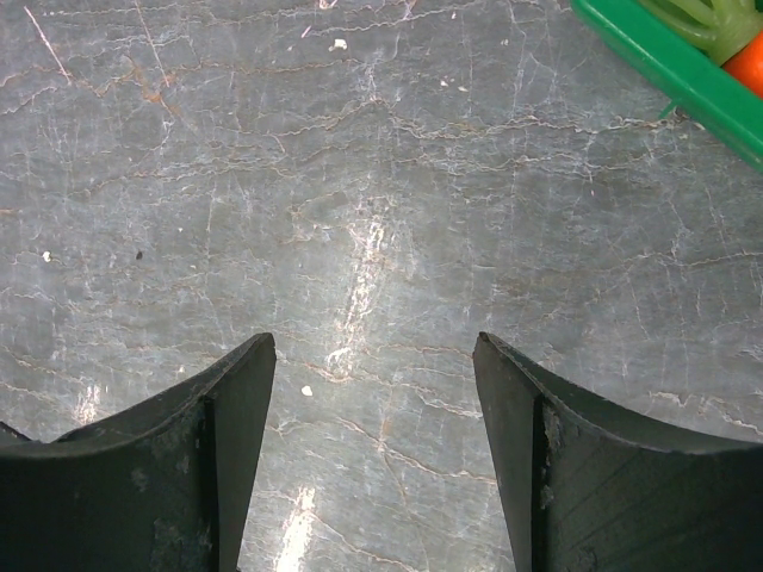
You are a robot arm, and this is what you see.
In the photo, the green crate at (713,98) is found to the right of the gripper.
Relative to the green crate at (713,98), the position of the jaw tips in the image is lower.
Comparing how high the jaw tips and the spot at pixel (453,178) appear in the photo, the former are lower.
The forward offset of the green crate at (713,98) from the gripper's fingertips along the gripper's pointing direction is 6.1 cm.
